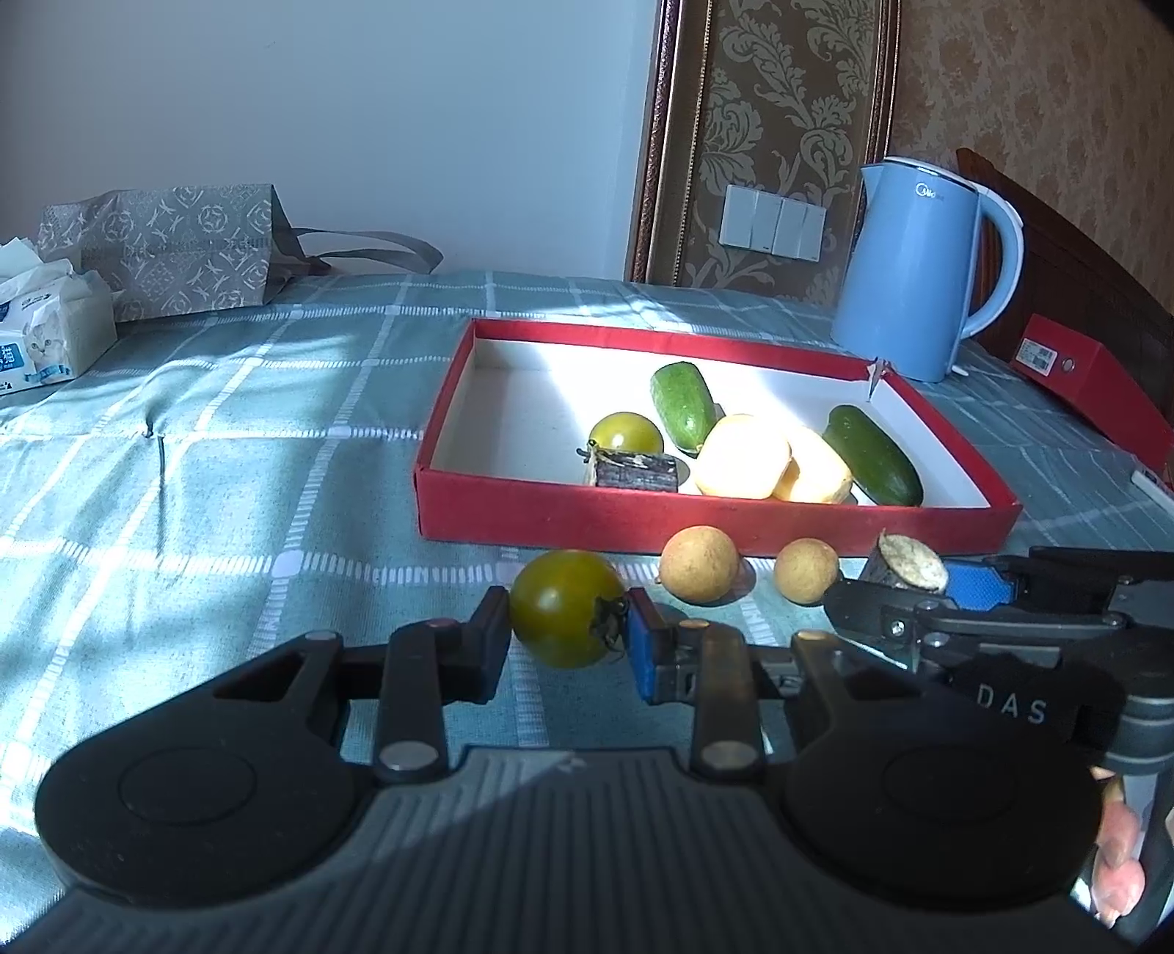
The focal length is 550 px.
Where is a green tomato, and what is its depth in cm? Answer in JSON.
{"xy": [556, 588], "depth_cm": 13.6}
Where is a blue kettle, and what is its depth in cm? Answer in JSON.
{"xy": [902, 306], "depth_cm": 47.5}
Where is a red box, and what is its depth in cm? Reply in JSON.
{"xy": [523, 392], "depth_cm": 33.2}
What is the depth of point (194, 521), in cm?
20.0
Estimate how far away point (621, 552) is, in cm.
22.1
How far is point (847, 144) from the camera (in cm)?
64.8
